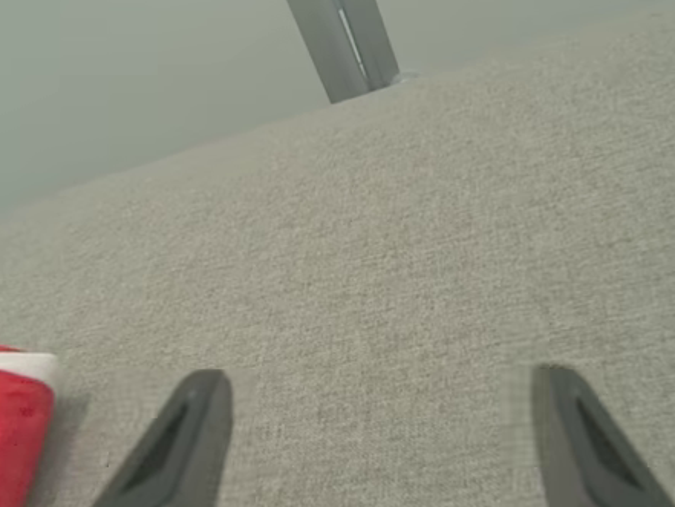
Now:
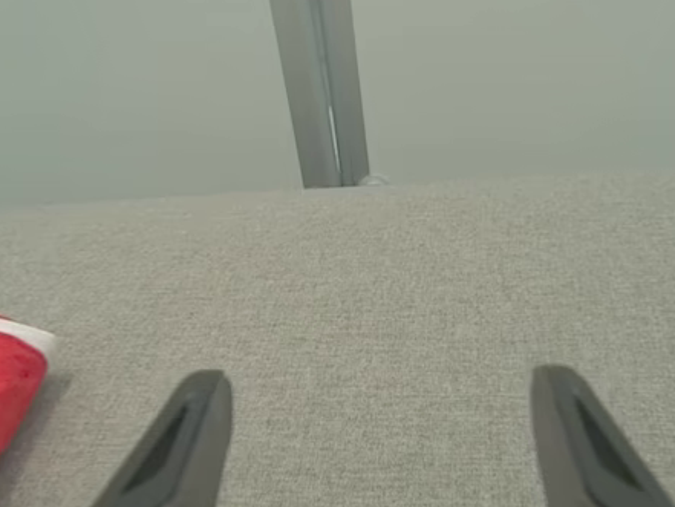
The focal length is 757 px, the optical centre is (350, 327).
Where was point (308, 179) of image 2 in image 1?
[333, 93]
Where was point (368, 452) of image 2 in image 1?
[450, 433]
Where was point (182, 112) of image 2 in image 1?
[185, 53]
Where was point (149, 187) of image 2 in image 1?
[172, 143]
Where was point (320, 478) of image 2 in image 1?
[396, 480]
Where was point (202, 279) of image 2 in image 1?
[220, 243]
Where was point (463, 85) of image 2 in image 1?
out of view
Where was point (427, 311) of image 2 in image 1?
[493, 226]
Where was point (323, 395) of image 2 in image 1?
[382, 365]
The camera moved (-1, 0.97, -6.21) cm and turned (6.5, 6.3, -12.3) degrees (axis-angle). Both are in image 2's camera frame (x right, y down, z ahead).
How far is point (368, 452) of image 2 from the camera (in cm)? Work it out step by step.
Same point in image 1: (450, 433)
Lens distortion: small
Corrected for the turn = (450, 433) rotated by (-6.5, -6.3, 12.3) degrees = (334, 531)
Disparity in y = 531 − 452 = 79 px
Pixels from centre = 531 − 327 = 204 px
Depth = (focal length × move down − pixels from centre × move ahead) / disparity = (757 × 0.97 − 204 × (-6.21)) / 79 = (734.29 − (-1266.84)) / 79 = 2001.13 / 79 = 25.3 cm
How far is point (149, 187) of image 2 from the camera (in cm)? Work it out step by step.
Same point in image 1: (172, 143)
Lens distortion: small
Corrected for the turn = (172, 143) rotated by (-6.5, -6.3, 12.3) degrees = (122, 185)
Disparity in x = 122 − 149 = -27 px
Pixels from centre = 122 − 350 = -228 px
Depth = (focal length × move right − pixels from centre × move ahead) / disparity = (757 × (-1) − (-228) × (-6.21)) / (-27) = (-757 − 1415.88) / (-27) = -2172.88 / (-27) = 80.5 cm
